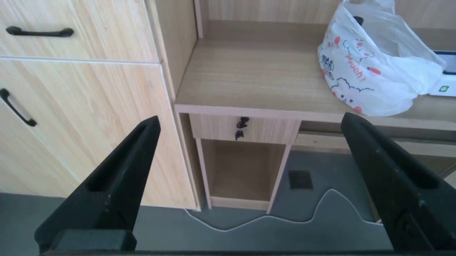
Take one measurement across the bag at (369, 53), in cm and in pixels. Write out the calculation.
Physical size ~ 28.1 cm
Endpoints: (335, 13), (412, 104)
Size in the image = sqrt((412 - 335)**2 + (104 - 13)**2) = 119 px
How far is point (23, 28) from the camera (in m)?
0.43
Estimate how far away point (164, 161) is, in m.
0.72
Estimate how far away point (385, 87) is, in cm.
48.8
